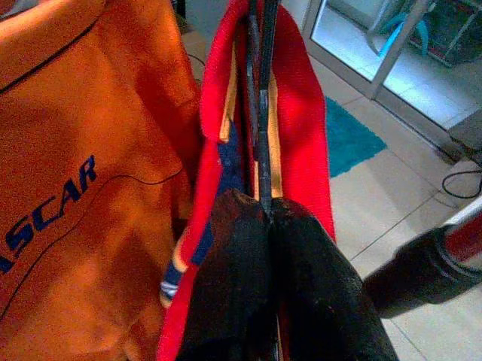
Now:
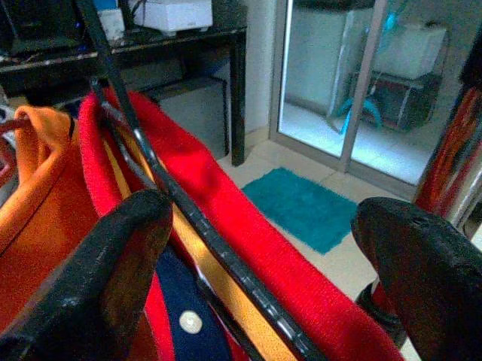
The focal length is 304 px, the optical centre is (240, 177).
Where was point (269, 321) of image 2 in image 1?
moved
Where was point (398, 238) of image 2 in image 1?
on the gripper
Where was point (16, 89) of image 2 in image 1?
out of view
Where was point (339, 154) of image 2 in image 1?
[370, 78]
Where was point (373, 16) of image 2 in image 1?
out of view
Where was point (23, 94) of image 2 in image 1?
out of view
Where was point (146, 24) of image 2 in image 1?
out of view
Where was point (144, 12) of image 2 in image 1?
out of view
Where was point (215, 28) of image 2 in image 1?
out of view
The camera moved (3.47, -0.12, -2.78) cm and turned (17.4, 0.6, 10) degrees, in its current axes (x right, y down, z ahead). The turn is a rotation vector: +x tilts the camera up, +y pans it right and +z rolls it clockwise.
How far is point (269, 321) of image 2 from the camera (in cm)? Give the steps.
Same point in image 1: it moved, so can't triangulate
Depth by eye ≈ 9.3 cm
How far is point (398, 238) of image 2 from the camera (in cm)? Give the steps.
Same point in image 1: it moves with the camera, so can't triangulate
Depth by eye ≈ 8.1 cm
